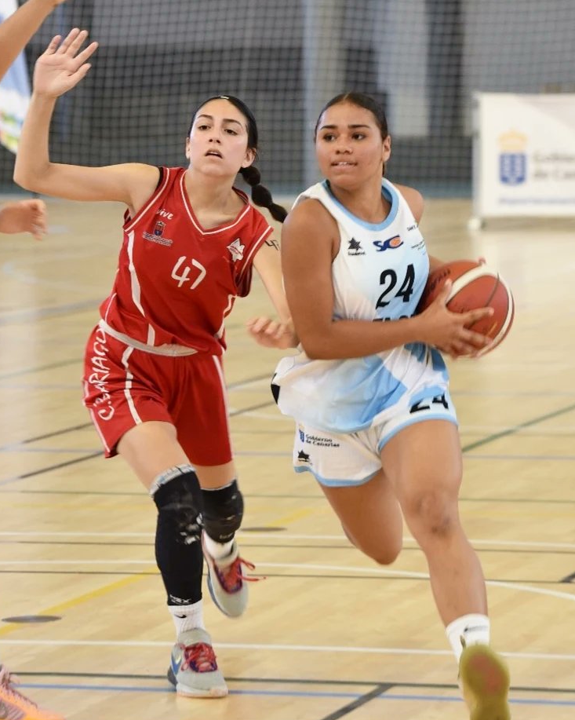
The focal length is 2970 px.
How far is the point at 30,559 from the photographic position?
10.3m

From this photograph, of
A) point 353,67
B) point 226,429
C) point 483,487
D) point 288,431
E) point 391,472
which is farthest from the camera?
point 353,67

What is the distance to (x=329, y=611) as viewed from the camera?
8967mm

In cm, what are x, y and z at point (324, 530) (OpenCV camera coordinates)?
(14, 63, 1100)

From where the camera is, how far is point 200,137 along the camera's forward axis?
324 inches

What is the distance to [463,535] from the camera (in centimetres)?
689

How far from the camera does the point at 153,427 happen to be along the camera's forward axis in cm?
788

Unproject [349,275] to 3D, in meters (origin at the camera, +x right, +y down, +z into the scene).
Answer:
(0.15, -0.21, 7.31)

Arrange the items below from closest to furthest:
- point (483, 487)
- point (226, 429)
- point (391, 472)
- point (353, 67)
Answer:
point (391, 472) → point (226, 429) → point (483, 487) → point (353, 67)

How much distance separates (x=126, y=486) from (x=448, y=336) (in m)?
5.53

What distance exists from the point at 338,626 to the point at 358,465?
121cm

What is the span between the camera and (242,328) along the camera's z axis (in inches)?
846

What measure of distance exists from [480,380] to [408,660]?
931cm

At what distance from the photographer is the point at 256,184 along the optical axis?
892cm

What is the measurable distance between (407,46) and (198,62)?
3002 mm

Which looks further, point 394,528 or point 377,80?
point 377,80

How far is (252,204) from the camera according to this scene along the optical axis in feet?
31.3

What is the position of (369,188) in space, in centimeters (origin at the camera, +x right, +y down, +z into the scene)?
(21, -44, 757)

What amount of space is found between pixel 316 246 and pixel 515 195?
84.4 ft

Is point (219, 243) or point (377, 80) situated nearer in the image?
point (219, 243)

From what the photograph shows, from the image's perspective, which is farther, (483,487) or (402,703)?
(483,487)

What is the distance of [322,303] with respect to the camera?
7.21 m

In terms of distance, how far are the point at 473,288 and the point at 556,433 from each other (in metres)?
6.89
